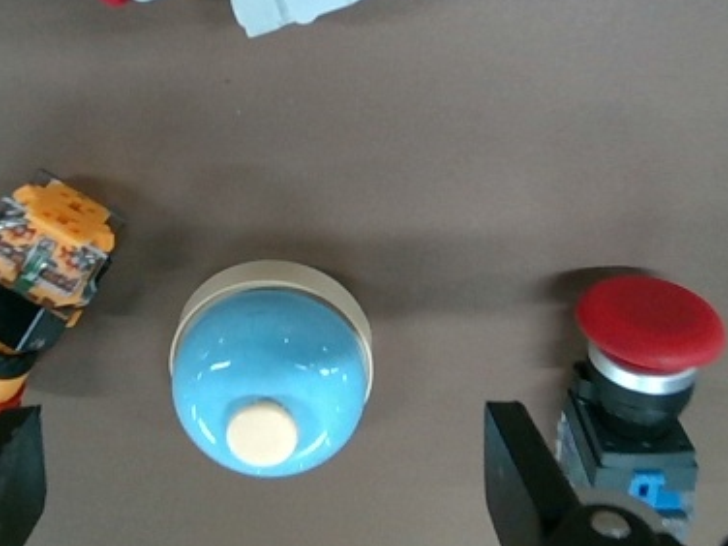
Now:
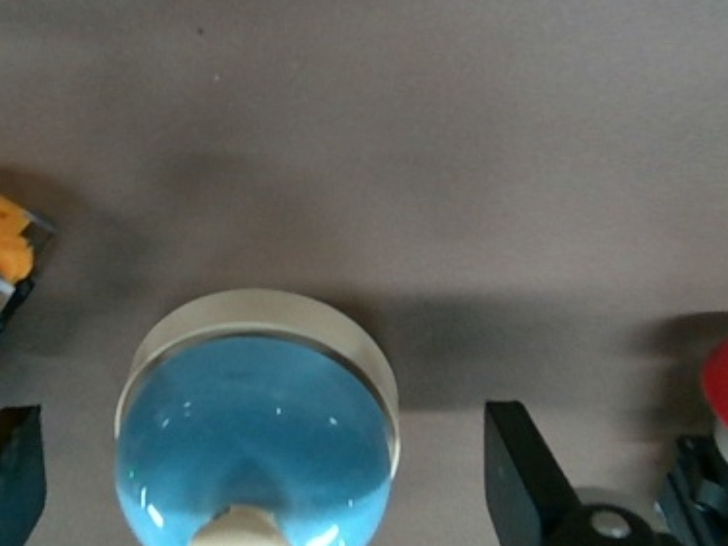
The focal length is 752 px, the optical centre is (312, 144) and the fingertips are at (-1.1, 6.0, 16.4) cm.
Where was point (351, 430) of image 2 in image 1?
[338, 354]
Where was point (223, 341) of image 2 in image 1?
[246, 294]
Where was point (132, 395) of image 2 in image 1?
[183, 334]
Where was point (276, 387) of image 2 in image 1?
[284, 325]
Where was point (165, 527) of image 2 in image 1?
[208, 418]
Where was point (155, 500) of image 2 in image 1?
[202, 400]
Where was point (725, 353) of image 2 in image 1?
[591, 291]
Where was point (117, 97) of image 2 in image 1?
[170, 127]
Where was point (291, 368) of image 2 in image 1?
[294, 312]
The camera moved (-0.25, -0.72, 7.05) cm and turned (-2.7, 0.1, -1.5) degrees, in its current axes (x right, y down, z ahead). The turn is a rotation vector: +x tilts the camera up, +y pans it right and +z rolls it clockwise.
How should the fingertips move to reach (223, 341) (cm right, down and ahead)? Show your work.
In image 1: (246, 294)
Lens distortion: small
Without the rotation = (246, 294) rotated by (2.7, -0.1, 1.5) degrees = (242, 256)
Shift in y = 256 - 341 = -85 px
Pixels from centre = 256 - 144 = 112 px
Depth = (focal length · move down - pixels from centre · move ahead) / shift = (752 · (-0.72) - 112 · 7.05) / (-85) = (-541.44 - 789.6) / (-85) = -1331.04 / (-85) = 15.7 cm
Right of the camera = (x - centre x) · depth / focal length = (223 - 312) · 15.7 / 752 = -1.9 cm
Down from the camera = (y - centre y) · depth / focal length = (341 - 144) · 15.7 / 752 = 4.1 cm
Offset = (right, down, depth) - fingertips = (-1.9, 4.1, 15.7) - (-1.1, 6.0, 16.4) = (-0.8, -1.9, -0.7) cm
Between the fingers? no
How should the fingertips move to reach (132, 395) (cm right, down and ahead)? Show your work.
In image 1: (183, 334)
Lens distortion: small
Without the rotation = (183, 334) rotated by (2.7, -0.1, 1.5) degrees = (179, 293)
Shift in y = 293 - 395 = -102 px
Pixels from centre = 293 - 144 = 149 px
Depth = (focal length · move down - pixels from centre · move ahead) / shift = (752 · (-0.72) - 149 · 7.05) / (-102) = (-541.44 - 1050.45) / (-102) = -1591.89 / (-102) = 15.6 cm
Right of the camera = (x - centre x) · depth / focal length = (132 - 312) · 15.6 / 752 = -3.7 cm
Down from the camera = (y - centre y) · depth / focal length = (395 - 144) · 15.6 / 752 = 5.2 cm
Offset = (right, down, depth) - fingertips = (-3.7, 5.2, 15.6) - (-1.1, 6.0, 16.4) = (-2.6, -0.8, -0.8) cm
Between the fingers? maybe
